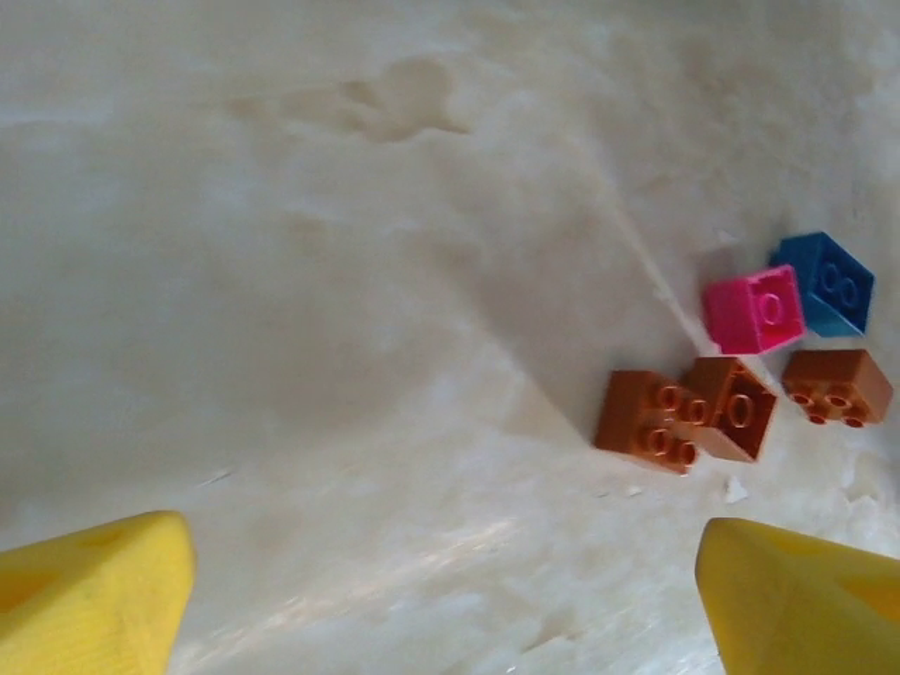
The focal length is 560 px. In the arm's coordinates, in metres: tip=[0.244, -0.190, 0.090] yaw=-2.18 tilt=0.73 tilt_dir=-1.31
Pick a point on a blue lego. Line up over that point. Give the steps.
Blue lego: pixel (836, 284)
Where the gripper would land: (313, 477)
Error right in the image ≈ 0.234 m
Error up in the image ≈ 0.073 m
Image right, in the arm's axes = (cos(yaw), sin(yaw)) = (cos(-2.18), sin(-2.18)) = (-0.572, -0.820)
Image up, in the arm's axes = (-sin(yaw), cos(yaw)) = (0.820, -0.572)
Move = error right × image right + error up × image up = 0.234 × (-0.572, -0.820) + 0.073 × (0.820, -0.572) = (-0.074, -0.234) m
New position = tip + move = (0.244, -0.190) + (-0.074, -0.234) = (0.170, -0.424) m
Distance to move = √((-0.074)² + (-0.234)²) = 0.245 m
Lined up before moving (within 0.02 m)? 0.245 ≥ 0.02, so no
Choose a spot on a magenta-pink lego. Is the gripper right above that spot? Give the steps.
Magenta-pink lego: pixel (754, 315)
Where the gripper would land: (313, 477)
Error right in the image ≈ 0.170 m
Error up in the image ≈ 0.055 m
Image right, in the arm's axes = (cos(yaw), sin(yaw)) = (cos(-2.18), sin(-2.18)) = (-0.572, -0.820)
Image up, in the arm's axes = (-sin(yaw), cos(yaw)) = (0.820, -0.572)
Move = error right × image right + error up × image up = 0.170 × (-0.572, -0.820) + 0.055 × (0.820, -0.572) = (-0.052, -0.171) m
New position = tip + move = (0.244, -0.190) + (-0.052, -0.171) = (0.192, -0.361) m
Distance to move = √((-0.052)² + (-0.171)²) = 0.179 m
Lined up (within 0.02 m)? 0.179 ≥ 0.02, so no
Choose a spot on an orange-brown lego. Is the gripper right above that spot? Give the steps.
Orange-brown lego: pixel (841, 386)
Where the gripper would land: (313, 477)
Error right in the image ≈ 0.227 m
Error up in the image ≈ 0.026 m
Image right, in the arm's axes = (cos(yaw), sin(yaw)) = (cos(-2.18), sin(-2.18)) = (-0.572, -0.820)
Image up, in the arm's axes = (-sin(yaw), cos(yaw)) = (0.820, -0.572)
Move = error right × image right + error up × image up = 0.227 × (-0.572, -0.820) + 0.026 × (0.820, -0.572) = (-0.109, -0.201) m
New position = tip + move = (0.244, -0.190) + (-0.109, -0.201) = (0.135, -0.391) m
Distance to move = √((-0.109)² + (-0.201)²) = 0.229 m
Lined up (within 0.02 m)? 0.229 ≥ 0.02, so no
